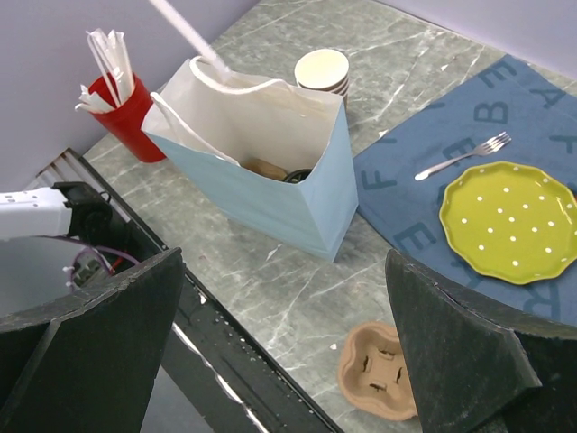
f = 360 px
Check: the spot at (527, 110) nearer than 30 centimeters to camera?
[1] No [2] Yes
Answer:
1
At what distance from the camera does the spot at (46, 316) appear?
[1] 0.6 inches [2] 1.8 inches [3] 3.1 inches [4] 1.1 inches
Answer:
3
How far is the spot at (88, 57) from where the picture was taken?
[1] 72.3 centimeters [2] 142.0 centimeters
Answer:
1
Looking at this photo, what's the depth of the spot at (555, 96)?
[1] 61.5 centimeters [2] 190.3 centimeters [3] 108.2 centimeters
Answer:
1
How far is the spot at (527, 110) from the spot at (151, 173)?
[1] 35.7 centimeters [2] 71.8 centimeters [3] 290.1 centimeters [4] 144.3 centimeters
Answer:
2
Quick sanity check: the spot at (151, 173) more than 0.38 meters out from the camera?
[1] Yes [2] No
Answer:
1
